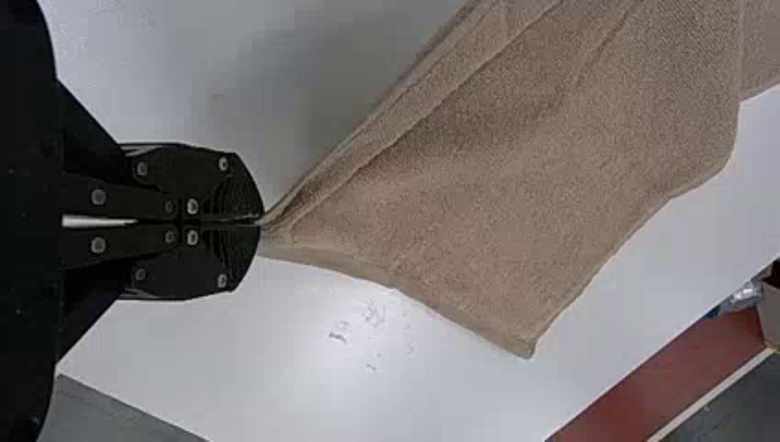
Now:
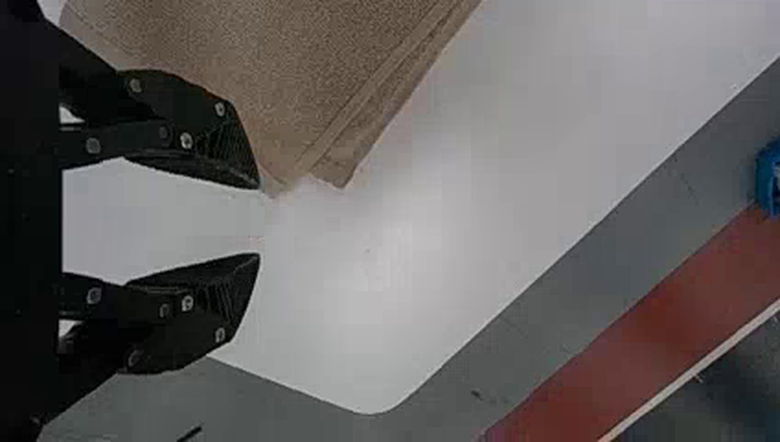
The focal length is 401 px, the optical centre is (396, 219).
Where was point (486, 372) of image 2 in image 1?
out of view
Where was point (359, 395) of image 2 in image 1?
out of view
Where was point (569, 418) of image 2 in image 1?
out of view
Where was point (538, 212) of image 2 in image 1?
[579, 376]
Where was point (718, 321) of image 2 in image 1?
[659, 408]
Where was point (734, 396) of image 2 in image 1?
out of view
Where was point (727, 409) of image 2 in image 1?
out of view
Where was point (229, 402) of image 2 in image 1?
out of view
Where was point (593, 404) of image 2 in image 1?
out of view
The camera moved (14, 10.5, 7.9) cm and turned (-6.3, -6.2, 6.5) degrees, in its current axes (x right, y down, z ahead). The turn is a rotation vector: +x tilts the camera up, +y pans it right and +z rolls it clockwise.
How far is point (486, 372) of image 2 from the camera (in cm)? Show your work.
Same point in image 1: out of view, so can't triangulate
Estimated depth ≈ 184.7 cm
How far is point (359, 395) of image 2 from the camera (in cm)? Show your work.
Same point in image 1: out of view, so can't triangulate
Estimated depth ≈ 40.6 cm
